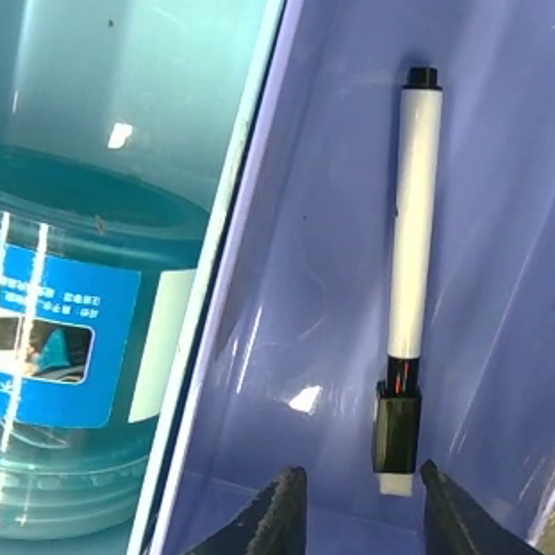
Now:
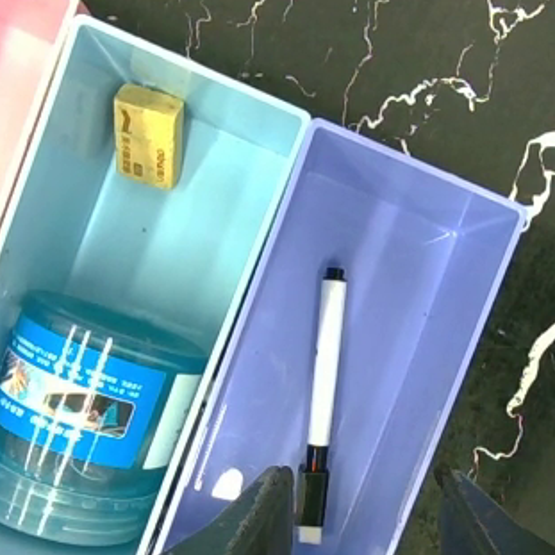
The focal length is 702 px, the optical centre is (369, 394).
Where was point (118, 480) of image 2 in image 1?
[93, 443]
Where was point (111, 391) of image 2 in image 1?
[50, 312]
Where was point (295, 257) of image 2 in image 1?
[358, 53]
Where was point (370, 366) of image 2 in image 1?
[482, 230]
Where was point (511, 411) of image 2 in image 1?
out of view
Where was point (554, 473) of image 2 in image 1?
out of view
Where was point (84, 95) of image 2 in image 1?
out of view
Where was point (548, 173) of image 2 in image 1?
out of view
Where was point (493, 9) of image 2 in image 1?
out of view
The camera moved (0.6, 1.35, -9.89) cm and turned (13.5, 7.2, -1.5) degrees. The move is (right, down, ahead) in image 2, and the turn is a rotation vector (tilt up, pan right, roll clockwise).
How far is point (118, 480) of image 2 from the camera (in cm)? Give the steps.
In image 1: (93, 443)
Lens distortion: small
With the camera's turn undone = (93, 443) rotated by (-13.5, -7.2, 1.5) degrees = (-35, 615)
Shift in x = -35 - 118 = -153 px
Pixels from centre = -35 - 369 = -404 px
Depth = (focal length * move right - pixels from centre * move ahead) / shift = (702 * 0.6 - (-404) * (-9.89)) / (-153) = (421.2 - 3995.56) / (-153) = -3574.36 / (-153) = 23.4 cm
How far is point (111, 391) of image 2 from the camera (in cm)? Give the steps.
In image 1: (50, 312)
Lens distortion: small
With the camera's turn undone = (50, 312) rotated by (-13.5, -7.2, 1.5) degrees = (-63, 468)
Shift in x = -63 - 111 = -174 px
Pixels from centre = -63 - 369 = -432 px
Depth = (focal length * move right - pixels from centre * move ahead) / shift = (702 * 0.6 - (-432) * (-9.89)) / (-174) = (421.2 - 4272.48) / (-174) = -3851.28 / (-174) = 22.1 cm
